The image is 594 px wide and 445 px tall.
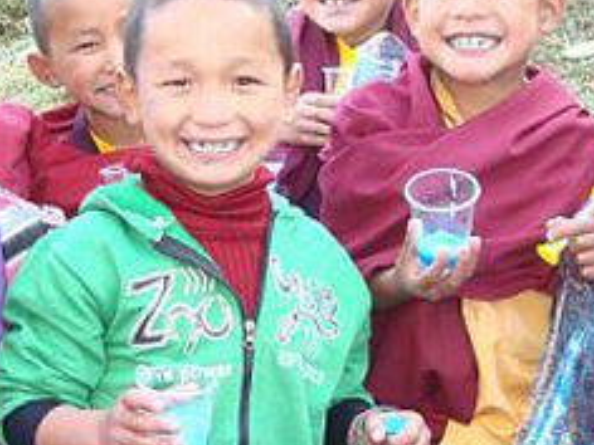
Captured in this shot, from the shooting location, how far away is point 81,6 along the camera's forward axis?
360 centimetres

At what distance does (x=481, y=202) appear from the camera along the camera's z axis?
2999 millimetres

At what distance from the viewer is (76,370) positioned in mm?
2575

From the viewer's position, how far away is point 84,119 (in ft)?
12.3

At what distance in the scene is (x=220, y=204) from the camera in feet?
8.99

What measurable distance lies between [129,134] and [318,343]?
1.15 meters

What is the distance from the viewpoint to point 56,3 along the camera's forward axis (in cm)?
363

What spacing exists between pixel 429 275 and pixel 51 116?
1.47m

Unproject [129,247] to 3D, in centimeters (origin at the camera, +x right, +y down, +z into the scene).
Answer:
(-30, 4, 265)

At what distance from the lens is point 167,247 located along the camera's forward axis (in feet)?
8.67

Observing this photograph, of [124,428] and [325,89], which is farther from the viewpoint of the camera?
[325,89]

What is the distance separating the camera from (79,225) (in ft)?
8.71

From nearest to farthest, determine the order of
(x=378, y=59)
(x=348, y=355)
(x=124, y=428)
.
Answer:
1. (x=124, y=428)
2. (x=348, y=355)
3. (x=378, y=59)

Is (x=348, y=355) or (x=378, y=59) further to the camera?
(x=378, y=59)

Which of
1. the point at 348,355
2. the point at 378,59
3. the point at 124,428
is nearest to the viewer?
the point at 124,428

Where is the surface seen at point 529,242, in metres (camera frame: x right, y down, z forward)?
(0.46, 0.04, 2.96)

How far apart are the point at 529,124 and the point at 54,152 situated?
120 cm

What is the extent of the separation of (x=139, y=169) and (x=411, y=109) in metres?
0.68

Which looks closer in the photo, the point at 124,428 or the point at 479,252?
the point at 124,428

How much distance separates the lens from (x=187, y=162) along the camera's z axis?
107 inches

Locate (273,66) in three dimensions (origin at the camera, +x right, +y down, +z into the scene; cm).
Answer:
(-5, -29, 275)

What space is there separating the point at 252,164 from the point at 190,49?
0.79ft

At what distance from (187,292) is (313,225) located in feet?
1.08
